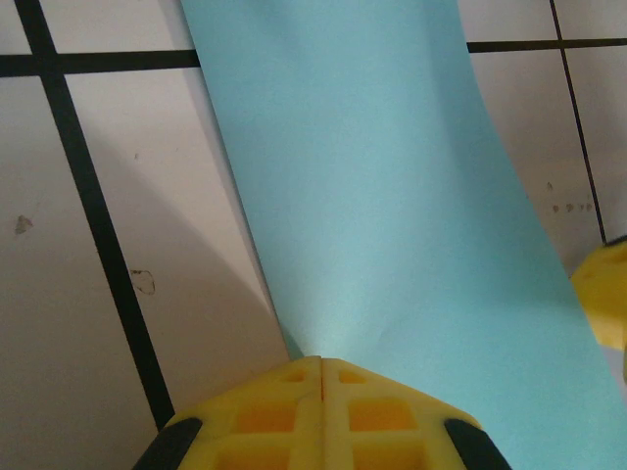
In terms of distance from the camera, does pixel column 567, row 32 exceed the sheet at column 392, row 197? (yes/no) Yes
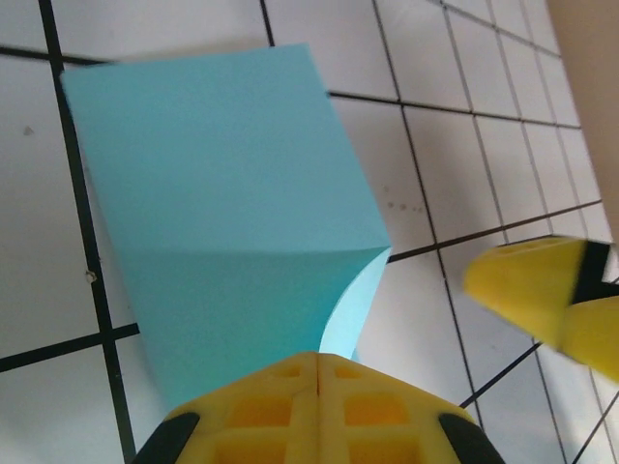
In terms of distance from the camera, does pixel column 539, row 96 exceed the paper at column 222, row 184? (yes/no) Yes
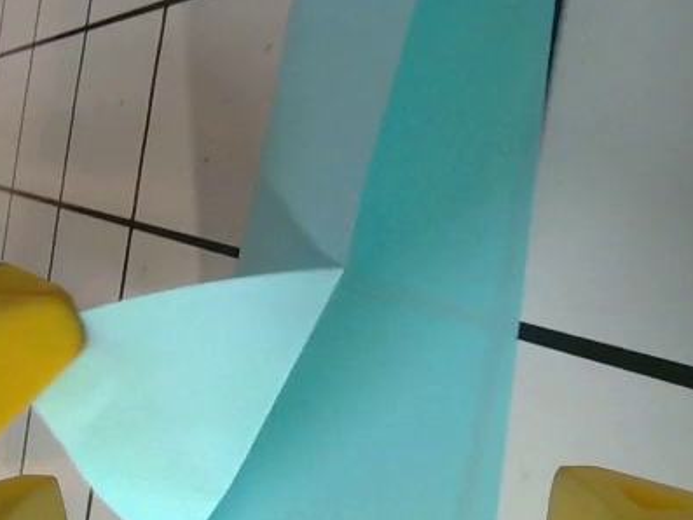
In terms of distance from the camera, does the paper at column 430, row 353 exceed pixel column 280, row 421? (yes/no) No
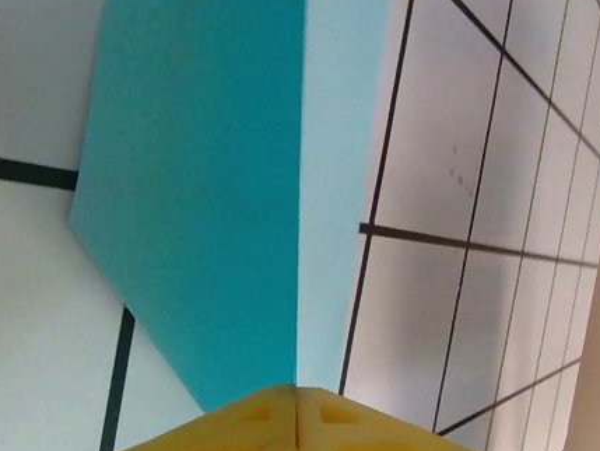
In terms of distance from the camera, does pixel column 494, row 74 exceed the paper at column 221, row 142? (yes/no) Yes
